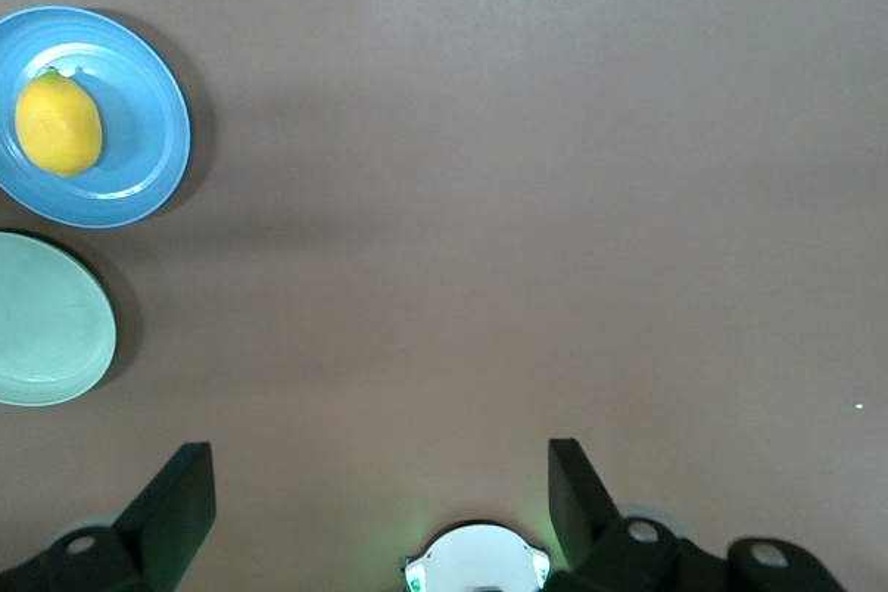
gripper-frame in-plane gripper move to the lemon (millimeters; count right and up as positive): -287, 118
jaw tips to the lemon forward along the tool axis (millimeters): 324
